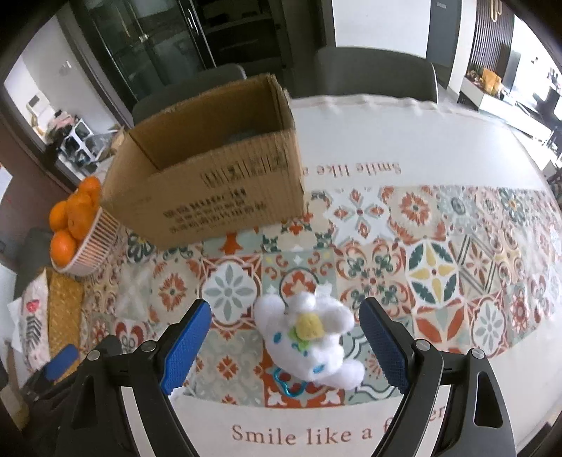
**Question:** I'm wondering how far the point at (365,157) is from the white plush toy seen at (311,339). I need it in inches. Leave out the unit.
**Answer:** 11.7

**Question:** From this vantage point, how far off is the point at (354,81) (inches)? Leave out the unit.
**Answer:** 16.7

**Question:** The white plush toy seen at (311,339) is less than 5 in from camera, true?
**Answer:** nope

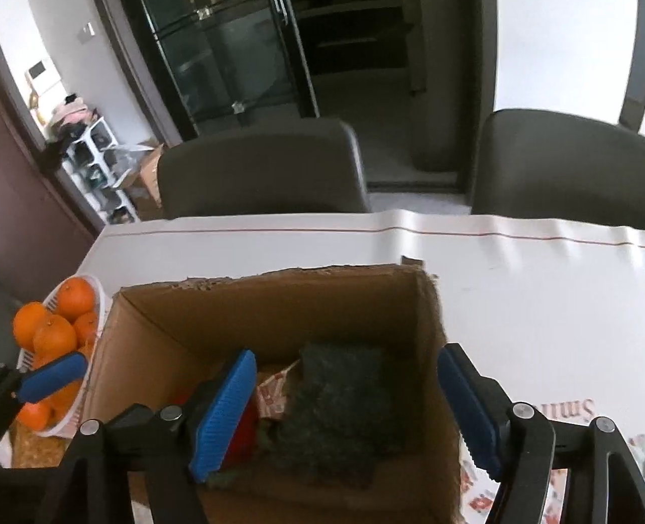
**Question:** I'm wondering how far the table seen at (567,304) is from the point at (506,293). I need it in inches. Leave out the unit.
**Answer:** 3.1

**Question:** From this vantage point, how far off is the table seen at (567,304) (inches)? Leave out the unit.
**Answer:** 10.4

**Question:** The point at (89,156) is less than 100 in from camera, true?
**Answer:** yep

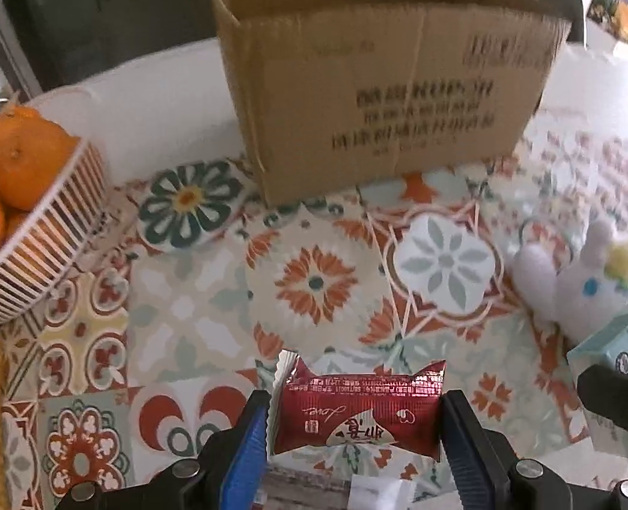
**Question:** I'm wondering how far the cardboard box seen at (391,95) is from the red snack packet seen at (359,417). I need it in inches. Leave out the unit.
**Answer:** 7.5

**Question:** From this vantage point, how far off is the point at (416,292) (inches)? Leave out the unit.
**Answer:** 9.4

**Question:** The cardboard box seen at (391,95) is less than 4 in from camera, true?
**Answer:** nope

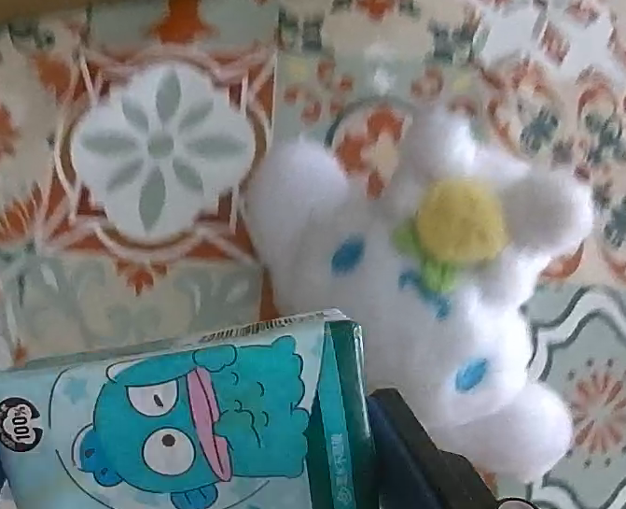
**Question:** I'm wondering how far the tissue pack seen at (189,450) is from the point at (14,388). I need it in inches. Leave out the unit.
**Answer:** 1.4

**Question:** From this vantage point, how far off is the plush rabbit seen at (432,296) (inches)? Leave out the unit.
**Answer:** 6.2

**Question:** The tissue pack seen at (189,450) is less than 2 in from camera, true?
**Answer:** nope

